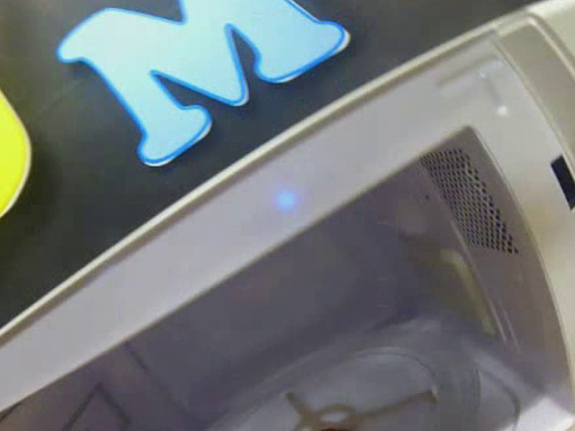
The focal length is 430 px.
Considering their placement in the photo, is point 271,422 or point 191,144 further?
point 191,144

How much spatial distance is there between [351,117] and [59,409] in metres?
0.271

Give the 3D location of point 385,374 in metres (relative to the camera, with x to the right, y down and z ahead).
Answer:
(0.083, 0.137, 0.313)

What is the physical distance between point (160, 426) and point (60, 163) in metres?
0.435

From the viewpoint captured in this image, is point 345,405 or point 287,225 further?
point 345,405

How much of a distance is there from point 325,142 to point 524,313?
0.493ft

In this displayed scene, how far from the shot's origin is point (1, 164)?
54.2cm

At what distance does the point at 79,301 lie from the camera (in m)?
0.126

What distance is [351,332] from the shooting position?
401mm

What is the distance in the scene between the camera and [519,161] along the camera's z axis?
0.152 m

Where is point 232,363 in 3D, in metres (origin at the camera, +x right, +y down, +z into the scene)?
(-0.050, 0.165, 0.394)

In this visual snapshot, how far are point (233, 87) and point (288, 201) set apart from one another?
18.37 inches

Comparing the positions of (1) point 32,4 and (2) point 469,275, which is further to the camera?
(1) point 32,4

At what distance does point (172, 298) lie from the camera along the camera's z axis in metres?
0.131

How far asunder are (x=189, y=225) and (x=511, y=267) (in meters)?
0.155

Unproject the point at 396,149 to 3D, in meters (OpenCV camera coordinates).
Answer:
(0.037, -0.026, 0.142)

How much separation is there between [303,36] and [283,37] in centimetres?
2.7

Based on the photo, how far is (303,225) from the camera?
138 mm

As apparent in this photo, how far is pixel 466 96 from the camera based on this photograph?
14.7cm

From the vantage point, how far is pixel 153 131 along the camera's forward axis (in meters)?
0.555

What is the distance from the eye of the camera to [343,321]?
40.8 centimetres

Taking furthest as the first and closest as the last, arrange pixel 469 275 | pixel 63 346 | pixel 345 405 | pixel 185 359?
1. pixel 185 359
2. pixel 345 405
3. pixel 469 275
4. pixel 63 346

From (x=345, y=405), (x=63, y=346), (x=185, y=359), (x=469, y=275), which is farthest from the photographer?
(x=185, y=359)
